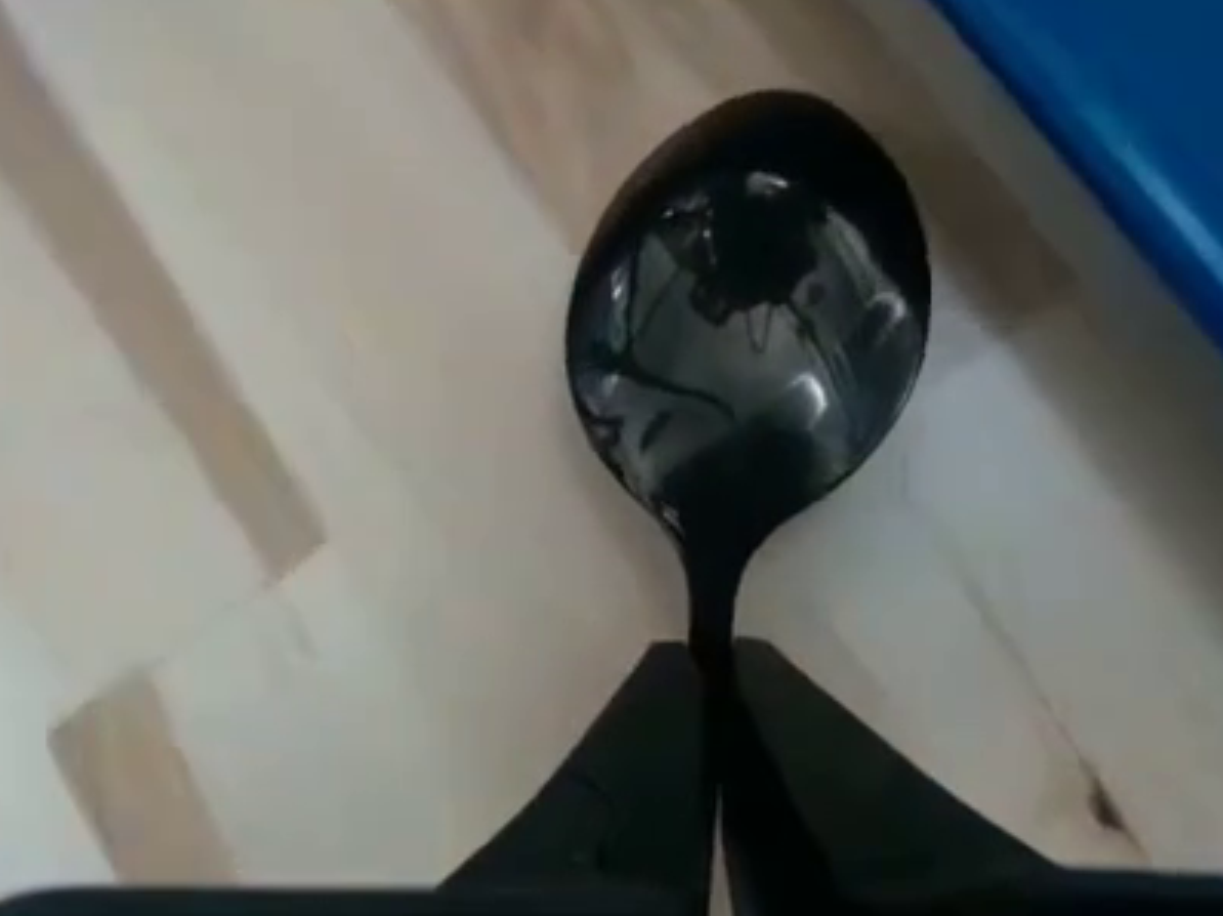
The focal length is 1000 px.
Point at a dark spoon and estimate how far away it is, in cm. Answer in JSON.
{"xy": [748, 311], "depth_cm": 9.9}
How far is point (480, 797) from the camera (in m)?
0.109
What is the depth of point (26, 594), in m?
0.118
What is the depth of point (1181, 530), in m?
0.104
